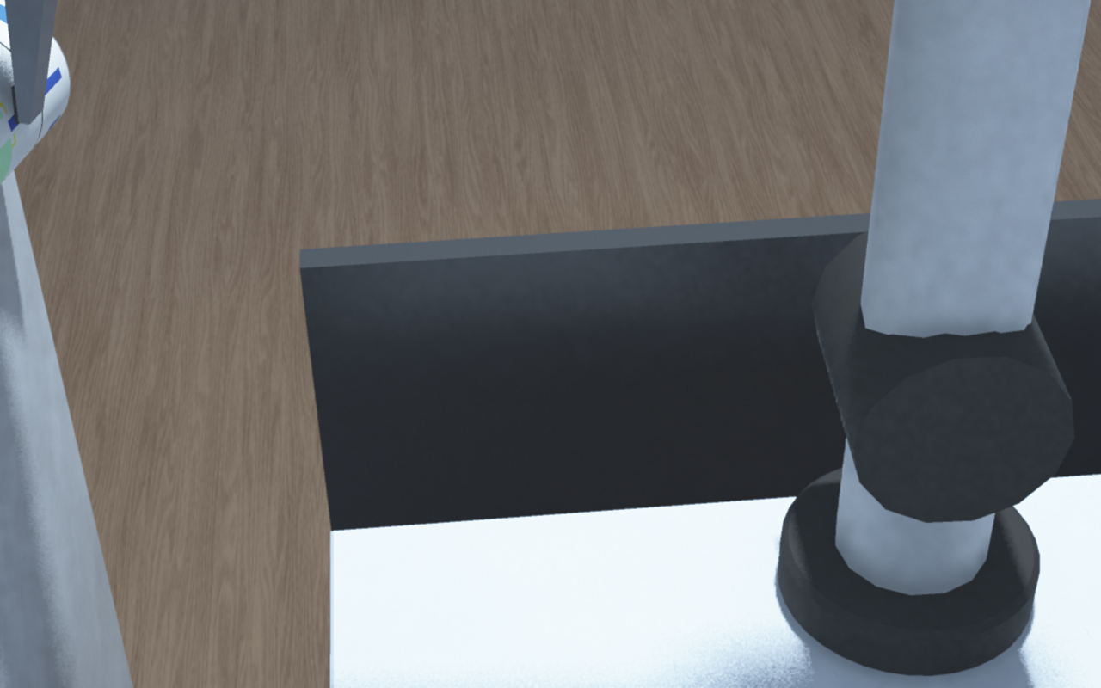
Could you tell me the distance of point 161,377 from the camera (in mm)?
2360

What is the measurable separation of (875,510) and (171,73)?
2.24 metres

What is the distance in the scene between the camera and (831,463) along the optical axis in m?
1.25

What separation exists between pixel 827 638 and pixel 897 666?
40 mm

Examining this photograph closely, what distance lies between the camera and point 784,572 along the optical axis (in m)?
1.01

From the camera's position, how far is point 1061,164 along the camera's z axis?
273.2 centimetres

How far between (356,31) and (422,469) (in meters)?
1.98

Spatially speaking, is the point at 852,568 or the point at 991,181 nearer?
the point at 991,181

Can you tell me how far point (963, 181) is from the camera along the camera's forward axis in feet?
2.68

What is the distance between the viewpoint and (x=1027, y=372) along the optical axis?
86.4cm

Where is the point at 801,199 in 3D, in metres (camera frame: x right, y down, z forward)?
(0.368, -0.213, 2.668)

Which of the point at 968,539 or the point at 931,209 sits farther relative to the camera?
the point at 968,539

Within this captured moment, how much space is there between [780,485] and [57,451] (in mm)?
510

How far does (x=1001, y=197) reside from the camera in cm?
82.2

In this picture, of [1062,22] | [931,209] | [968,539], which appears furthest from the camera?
[968,539]

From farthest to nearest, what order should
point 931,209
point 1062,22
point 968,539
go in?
point 968,539 → point 931,209 → point 1062,22

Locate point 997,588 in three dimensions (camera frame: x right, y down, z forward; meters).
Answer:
(0.242, 0.132, 0.983)

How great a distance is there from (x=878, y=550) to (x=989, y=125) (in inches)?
10.62

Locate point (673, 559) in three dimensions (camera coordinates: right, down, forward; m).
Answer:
(0.071, 0.125, 1.052)

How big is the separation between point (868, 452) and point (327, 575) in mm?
1272

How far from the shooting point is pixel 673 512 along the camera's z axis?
1083 mm

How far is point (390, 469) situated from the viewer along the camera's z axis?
47.80 inches

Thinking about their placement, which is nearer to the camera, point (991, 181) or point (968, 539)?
point (991, 181)
